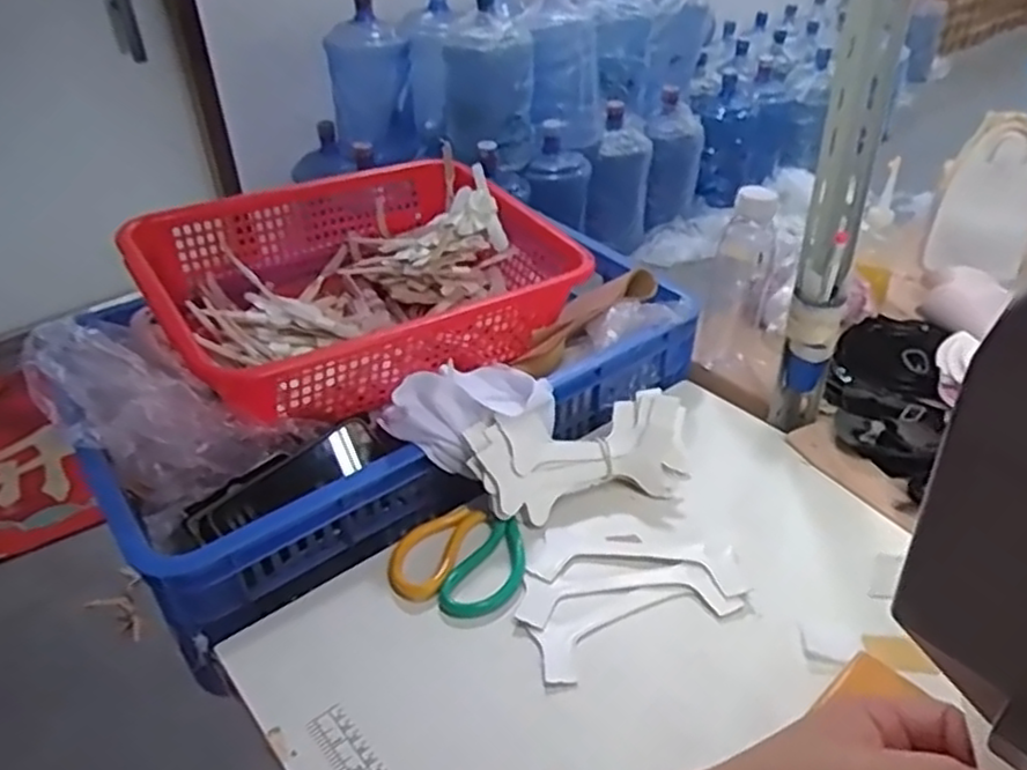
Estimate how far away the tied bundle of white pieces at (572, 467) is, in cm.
68.2
